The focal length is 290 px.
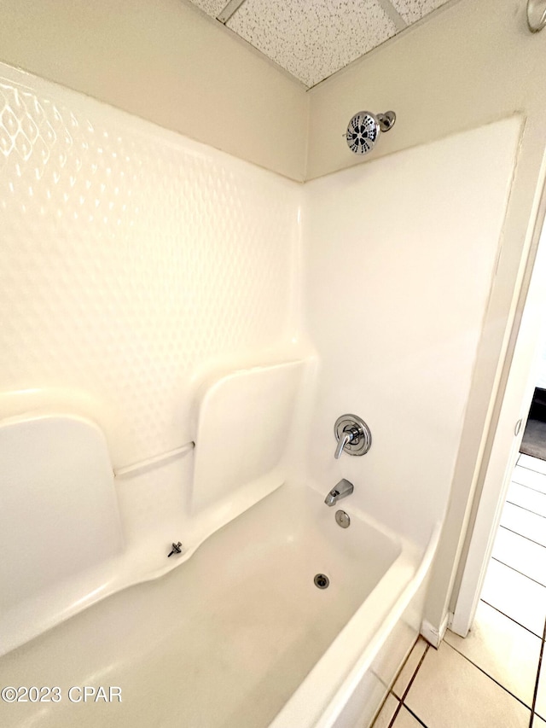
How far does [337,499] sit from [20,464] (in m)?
1.06

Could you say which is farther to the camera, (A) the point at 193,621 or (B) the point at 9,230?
(A) the point at 193,621

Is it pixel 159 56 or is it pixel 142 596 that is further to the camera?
pixel 142 596

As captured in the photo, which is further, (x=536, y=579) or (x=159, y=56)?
(x=536, y=579)

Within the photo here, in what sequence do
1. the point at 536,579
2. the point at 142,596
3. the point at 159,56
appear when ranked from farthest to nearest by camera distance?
1. the point at 536,579
2. the point at 142,596
3. the point at 159,56

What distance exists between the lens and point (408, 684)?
1001 mm

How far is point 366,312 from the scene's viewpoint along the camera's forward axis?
1.11 metres

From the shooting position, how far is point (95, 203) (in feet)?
2.51

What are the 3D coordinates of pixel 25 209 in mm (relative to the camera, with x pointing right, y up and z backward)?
(-582, 363, -675)

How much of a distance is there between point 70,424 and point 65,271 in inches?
15.5

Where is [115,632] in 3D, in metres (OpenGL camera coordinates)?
(-0.51, -0.88, -0.94)

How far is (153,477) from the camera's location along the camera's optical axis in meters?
0.99

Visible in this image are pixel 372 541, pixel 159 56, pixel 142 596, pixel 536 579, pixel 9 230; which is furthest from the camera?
pixel 536 579

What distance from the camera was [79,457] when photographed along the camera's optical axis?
761 millimetres

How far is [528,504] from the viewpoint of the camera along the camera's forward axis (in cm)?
187

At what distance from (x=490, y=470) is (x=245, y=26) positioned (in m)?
1.58

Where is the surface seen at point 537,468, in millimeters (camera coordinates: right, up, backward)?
(2101, -826, -2279)

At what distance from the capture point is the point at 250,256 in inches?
44.3

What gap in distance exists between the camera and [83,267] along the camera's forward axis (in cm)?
77

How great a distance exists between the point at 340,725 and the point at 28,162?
1473mm

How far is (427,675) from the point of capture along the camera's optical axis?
1.03m

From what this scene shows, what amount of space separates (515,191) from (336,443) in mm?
1023

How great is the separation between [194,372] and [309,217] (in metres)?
0.83
